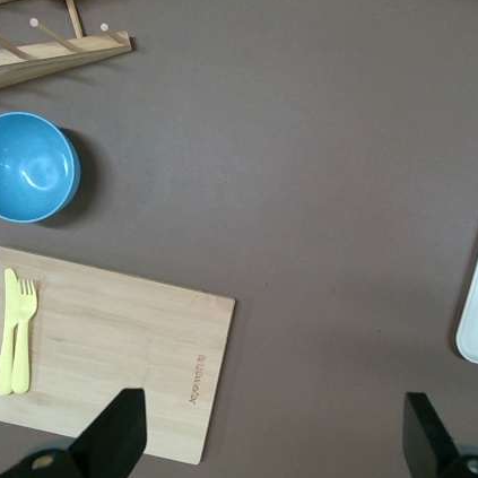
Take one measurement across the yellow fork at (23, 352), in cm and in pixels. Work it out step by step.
Real size ~ 15.5 cm
Edge pixels: (20, 393), (29, 280)
Apparent size = sqrt((29 - 20)**2 + (393 - 280)**2) = 113 px
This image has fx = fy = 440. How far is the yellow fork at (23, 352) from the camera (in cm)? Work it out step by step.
Distance = focal length * real size / apparent size = 440 * 15.5 / 113 = 60.4 cm
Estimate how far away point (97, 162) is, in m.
0.588
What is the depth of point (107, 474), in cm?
12.2
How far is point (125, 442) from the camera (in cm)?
13.5
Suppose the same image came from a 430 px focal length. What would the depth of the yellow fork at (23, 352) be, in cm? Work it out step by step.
Distance = focal length * real size / apparent size = 430 * 15.5 / 113 = 59.0 cm
